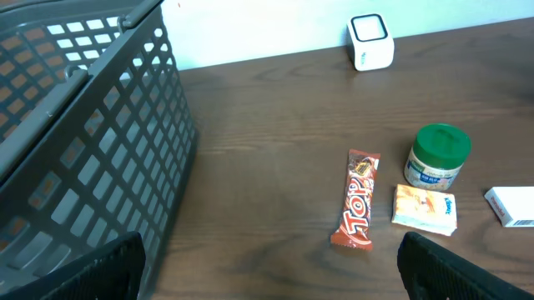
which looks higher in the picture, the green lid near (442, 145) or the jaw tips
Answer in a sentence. The green lid near (442, 145) is higher in the picture.
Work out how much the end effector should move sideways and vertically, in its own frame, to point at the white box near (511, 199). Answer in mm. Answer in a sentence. You'd move 331mm to the right and 150mm down.
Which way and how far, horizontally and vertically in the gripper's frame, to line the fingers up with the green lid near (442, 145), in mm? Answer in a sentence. You'd move 232mm to the right and 80mm down.
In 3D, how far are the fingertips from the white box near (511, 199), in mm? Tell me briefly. My estimate: 430mm.
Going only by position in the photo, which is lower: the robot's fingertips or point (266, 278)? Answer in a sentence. In the photo, point (266, 278) appears lower than the robot's fingertips.
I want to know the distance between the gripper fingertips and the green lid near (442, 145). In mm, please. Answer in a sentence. That's about 354mm.
